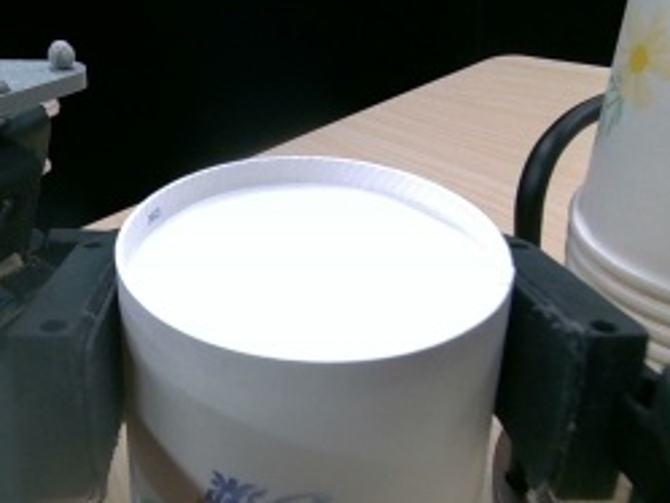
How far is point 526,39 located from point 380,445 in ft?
5.070

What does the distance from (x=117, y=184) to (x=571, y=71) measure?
766mm

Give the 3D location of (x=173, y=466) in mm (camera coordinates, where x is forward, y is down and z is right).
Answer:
(77, 29, -22)

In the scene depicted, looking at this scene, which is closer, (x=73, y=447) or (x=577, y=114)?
(x=73, y=447)

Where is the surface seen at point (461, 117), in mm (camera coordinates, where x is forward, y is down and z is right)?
(502, -112, 103)

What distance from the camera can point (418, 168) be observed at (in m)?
0.438

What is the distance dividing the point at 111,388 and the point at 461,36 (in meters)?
1.628

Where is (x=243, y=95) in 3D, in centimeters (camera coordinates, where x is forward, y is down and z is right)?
(114.7, -31.2, -18.3)

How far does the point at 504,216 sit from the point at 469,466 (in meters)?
0.302

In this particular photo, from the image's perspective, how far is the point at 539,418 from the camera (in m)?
0.087

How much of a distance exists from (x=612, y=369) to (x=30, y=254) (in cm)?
13.4

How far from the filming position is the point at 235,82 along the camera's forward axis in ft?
3.688

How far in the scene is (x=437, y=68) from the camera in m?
1.536

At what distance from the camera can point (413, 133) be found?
0.489 metres

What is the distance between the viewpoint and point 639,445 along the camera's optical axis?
7.9 centimetres

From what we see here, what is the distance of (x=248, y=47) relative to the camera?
112.1 centimetres

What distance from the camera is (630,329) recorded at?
79 mm

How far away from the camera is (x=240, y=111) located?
1156mm

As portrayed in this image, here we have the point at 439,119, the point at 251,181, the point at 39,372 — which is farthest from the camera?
the point at 439,119

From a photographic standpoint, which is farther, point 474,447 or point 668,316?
point 668,316

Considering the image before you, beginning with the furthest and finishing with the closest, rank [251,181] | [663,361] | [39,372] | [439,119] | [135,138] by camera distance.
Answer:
[135,138], [439,119], [663,361], [251,181], [39,372]

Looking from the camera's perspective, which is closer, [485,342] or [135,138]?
[485,342]

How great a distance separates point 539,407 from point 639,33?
0.083m
